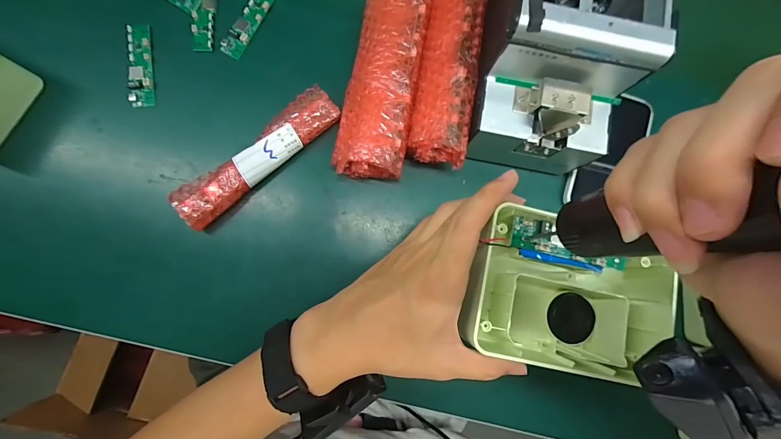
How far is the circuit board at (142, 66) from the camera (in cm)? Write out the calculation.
Edge pixels: (137, 24), (142, 107)
Real size ≈ 9.0 cm
Apparent size = √((142 − 137)² + (107 − 24)²) = 83 px
Focal length ≈ 340 px
Distance from the camera = focal length × real size / apparent size = 340 × 9.0 / 83 = 36.9 cm
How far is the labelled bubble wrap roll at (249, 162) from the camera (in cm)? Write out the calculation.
Edge pixels: (180, 217), (331, 100)
Real size ≈ 20.5 cm
Apparent size = √((331 − 180)² + (217 − 100)²) = 191 px
Distance from the camera = focal length × real size / apparent size = 340 × 20.5 / 191 = 36.5 cm
